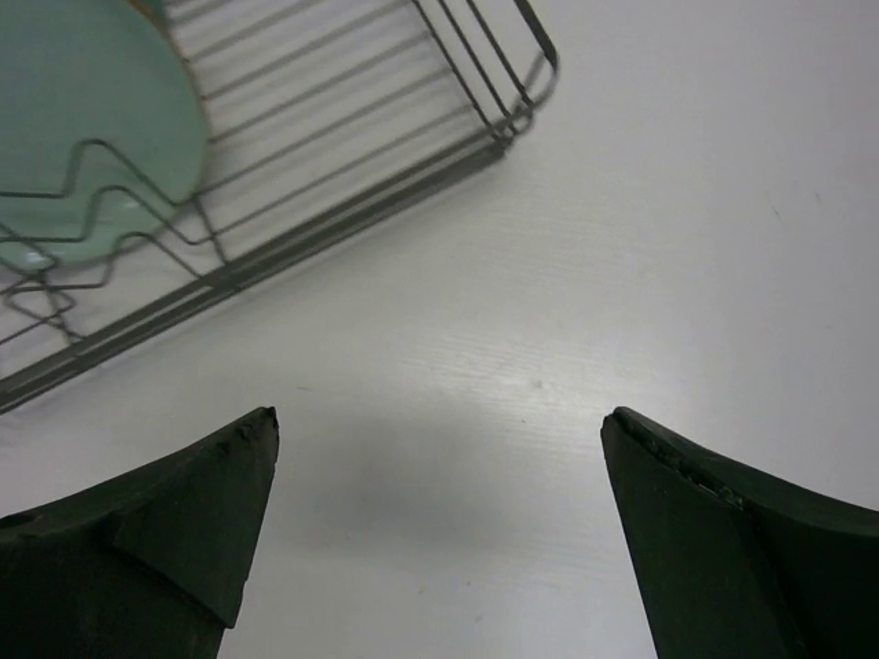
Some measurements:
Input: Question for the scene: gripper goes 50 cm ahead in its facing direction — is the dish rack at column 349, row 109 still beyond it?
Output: no
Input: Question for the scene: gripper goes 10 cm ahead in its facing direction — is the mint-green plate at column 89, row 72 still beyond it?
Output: yes
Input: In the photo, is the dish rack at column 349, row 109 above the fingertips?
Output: yes
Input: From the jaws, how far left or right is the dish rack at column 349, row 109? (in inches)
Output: left by 2.4
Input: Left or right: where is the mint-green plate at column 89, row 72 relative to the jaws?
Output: left
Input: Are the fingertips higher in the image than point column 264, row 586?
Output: yes
